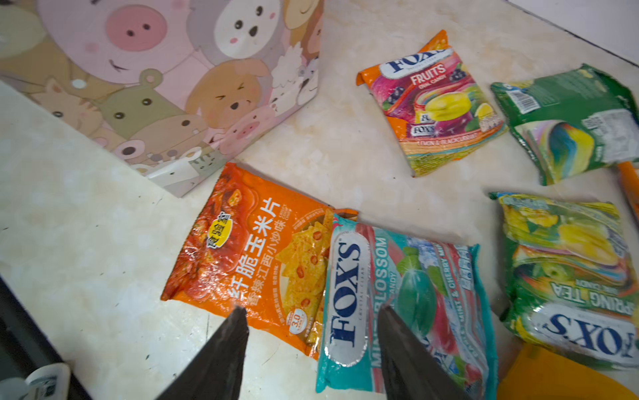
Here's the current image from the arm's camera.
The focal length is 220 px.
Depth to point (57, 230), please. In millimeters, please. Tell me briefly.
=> It's 236 mm away.
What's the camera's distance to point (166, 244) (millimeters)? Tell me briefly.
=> The depth is 236 mm.
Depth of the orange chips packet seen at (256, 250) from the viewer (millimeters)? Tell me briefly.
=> I'd say 212 mm.
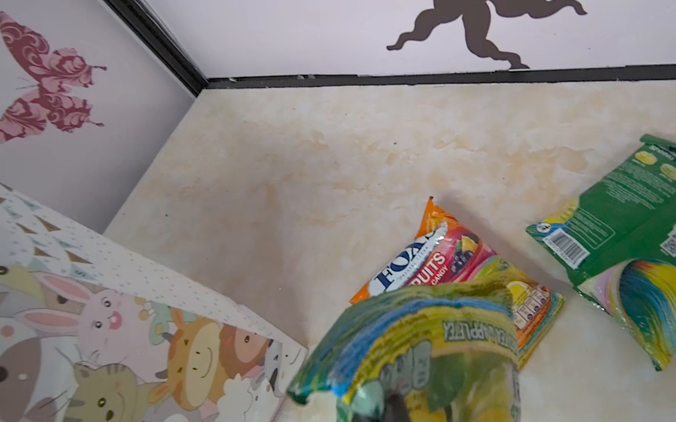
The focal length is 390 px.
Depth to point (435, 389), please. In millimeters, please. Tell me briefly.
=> It's 95 mm away.
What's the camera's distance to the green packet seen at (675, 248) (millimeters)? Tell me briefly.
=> The depth is 263 mm.
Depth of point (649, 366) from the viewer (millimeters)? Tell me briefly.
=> I'd say 266 mm.
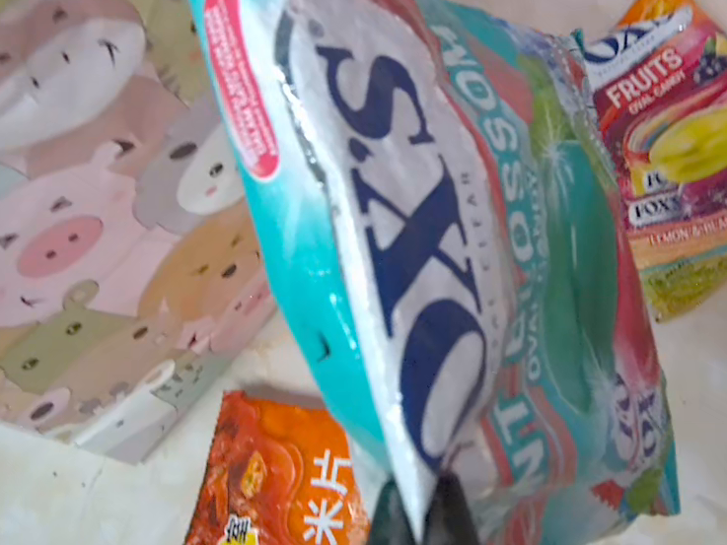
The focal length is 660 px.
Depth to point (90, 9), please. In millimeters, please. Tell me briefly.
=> It's 170 mm away.
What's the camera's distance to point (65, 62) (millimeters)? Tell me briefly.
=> The depth is 176 mm.
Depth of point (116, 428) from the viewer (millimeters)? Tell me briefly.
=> I'd say 326 mm.
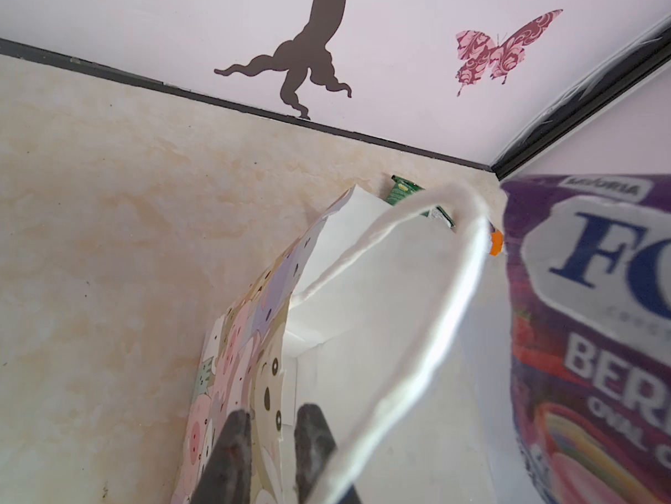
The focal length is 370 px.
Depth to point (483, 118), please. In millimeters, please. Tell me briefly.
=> It's 864 mm away.
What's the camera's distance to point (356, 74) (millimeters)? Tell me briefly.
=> The depth is 650 mm.
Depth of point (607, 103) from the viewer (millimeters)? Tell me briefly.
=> I'd say 854 mm.
